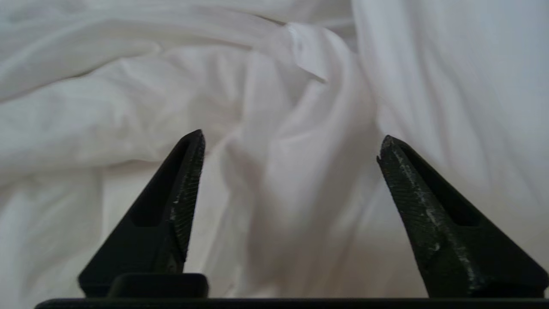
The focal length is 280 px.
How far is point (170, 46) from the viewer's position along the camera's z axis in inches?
6.78

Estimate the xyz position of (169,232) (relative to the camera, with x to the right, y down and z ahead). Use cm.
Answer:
(-2.8, 2.0, 7.5)

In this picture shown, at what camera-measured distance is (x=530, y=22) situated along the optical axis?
0.399 ft

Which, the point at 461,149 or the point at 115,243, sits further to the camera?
the point at 461,149

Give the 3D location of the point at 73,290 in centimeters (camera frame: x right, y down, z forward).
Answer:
(-12.3, 8.1, 17.2)

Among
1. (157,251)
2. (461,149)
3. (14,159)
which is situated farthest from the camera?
(14,159)

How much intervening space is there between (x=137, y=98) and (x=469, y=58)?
16.7 centimetres

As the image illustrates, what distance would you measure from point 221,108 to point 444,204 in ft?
0.427

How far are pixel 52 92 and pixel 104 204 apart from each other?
7.2cm

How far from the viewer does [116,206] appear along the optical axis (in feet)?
0.590

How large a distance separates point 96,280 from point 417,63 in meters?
0.138

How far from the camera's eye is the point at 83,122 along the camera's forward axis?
0.504 ft

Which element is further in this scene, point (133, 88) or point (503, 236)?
point (133, 88)

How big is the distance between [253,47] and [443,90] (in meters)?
0.116

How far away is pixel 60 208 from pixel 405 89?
0.206 meters

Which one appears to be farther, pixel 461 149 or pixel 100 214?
pixel 100 214

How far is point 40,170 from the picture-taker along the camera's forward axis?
16.1 centimetres

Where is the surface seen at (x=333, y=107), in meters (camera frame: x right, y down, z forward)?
(0.028, -0.024, 0.133)

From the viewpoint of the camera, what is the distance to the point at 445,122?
0.390ft

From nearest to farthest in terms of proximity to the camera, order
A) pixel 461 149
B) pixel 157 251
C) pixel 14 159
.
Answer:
pixel 157 251 → pixel 461 149 → pixel 14 159

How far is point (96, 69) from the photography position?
16.0 cm

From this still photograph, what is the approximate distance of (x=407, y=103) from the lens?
0.412ft

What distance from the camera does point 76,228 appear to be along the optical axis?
0.175 meters
